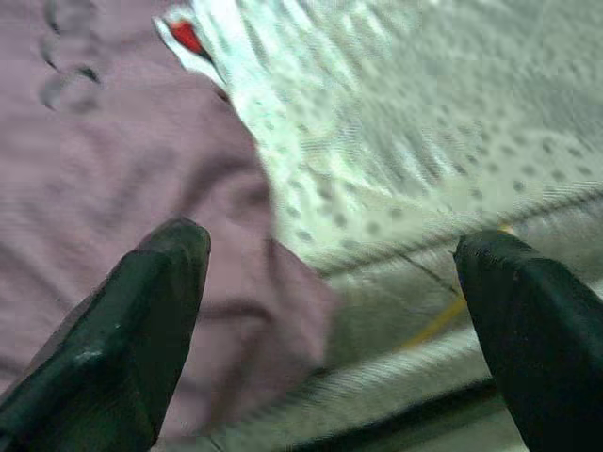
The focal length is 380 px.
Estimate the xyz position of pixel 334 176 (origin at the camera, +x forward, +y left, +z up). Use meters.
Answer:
(0.238, -0.021, 0.028)

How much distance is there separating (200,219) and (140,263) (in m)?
0.09

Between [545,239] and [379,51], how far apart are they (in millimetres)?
230

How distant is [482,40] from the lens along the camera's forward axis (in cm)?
37.2

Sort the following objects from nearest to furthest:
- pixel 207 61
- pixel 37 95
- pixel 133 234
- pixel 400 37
pixel 133 234, pixel 37 95, pixel 207 61, pixel 400 37

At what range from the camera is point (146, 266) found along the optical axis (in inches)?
2.79

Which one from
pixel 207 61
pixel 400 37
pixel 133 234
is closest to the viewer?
pixel 133 234

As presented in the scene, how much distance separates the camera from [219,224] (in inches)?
6.38

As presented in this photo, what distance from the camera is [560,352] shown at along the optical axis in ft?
0.21

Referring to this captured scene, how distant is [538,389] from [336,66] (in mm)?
318

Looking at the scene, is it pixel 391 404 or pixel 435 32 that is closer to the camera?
pixel 391 404

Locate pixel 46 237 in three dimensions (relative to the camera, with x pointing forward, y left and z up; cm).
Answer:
(15.0, 10.0, -0.6)

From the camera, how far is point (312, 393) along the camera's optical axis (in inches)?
8.51

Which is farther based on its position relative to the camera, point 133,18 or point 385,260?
point 133,18

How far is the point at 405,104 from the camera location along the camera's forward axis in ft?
0.97

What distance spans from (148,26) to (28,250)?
0.23m

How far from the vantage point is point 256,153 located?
0.624 ft

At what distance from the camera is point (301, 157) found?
0.821 feet

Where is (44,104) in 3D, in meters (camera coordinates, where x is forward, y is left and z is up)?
(0.252, 0.168, 0.077)

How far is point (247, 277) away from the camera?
16.4cm

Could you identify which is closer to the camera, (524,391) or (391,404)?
(524,391)

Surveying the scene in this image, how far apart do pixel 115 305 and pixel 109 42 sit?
292mm

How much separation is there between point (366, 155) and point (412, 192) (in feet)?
0.14
